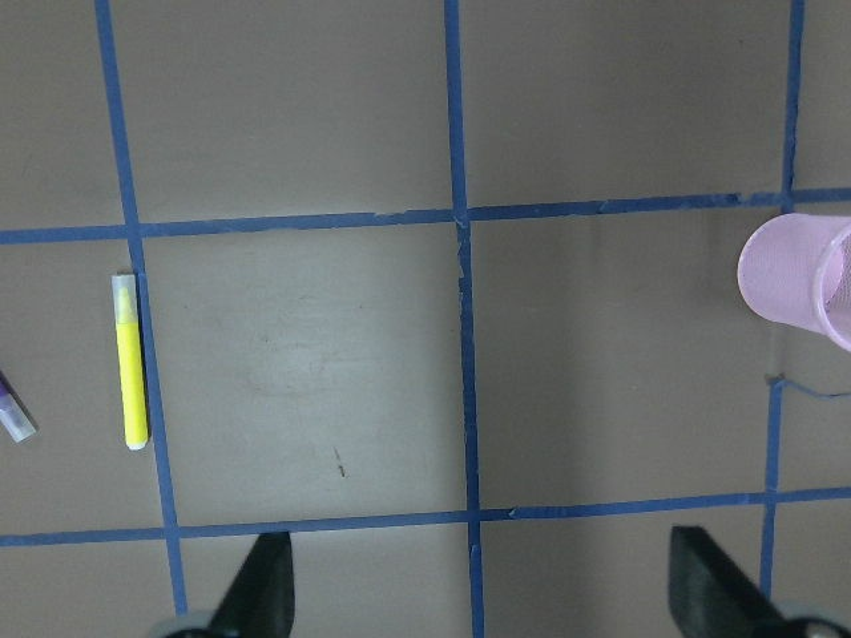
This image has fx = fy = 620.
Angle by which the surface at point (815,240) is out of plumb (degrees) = 2
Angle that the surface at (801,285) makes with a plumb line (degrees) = 6
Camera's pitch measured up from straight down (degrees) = 10
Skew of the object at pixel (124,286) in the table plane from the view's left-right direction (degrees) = 89
